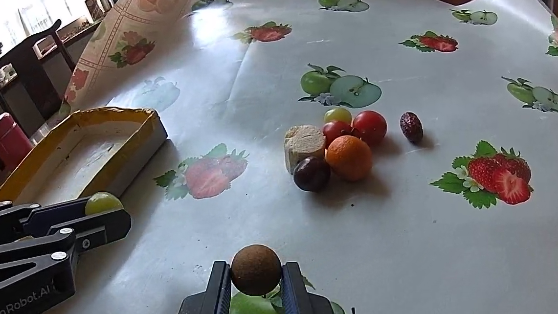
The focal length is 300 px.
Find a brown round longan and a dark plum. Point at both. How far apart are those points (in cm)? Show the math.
Brown round longan: at (256, 269), depth ≈ 11.3 cm
Dark plum: at (311, 173), depth ≈ 21.5 cm
Difference across the image ≈ 6.0 cm
Depth difference = 21.5 − 11.3 = 10.2 cm
Straight-line distance = √(difference across the image² + depth difference²) = √(6.0² + 10.2²) = 11.8 cm
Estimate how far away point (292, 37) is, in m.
0.391
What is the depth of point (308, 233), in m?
0.203
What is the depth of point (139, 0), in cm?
49.0
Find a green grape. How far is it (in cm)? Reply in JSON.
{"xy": [338, 114], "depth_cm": 25.9}
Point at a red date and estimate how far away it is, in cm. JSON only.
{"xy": [411, 127], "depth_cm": 22.6}
